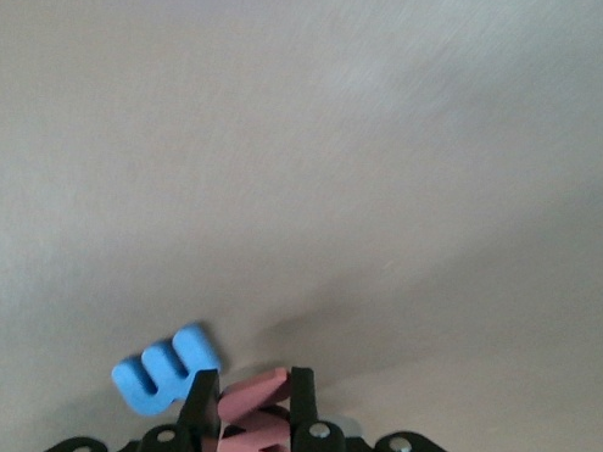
* **the red letter seen at (258, 439) distance from viewpoint (mm):** 150
* **Euclidean the red letter seen at (258, 439)–the point at (141, 344) (mm):** 63
* **depth reading for the point at (166, 157) (mm):** 175
* **viewer distance to the point at (525, 127) (mm):** 176
* **the point at (327, 241) ↔ the point at (99, 329) distance (mm):** 95
* **depth to the point at (327, 241) (mm):** 179
* **lens-to-point at (571, 229) distance (mm):** 181
* **Euclidean distance the point at (166, 157) to the point at (245, 234) (mm):** 41
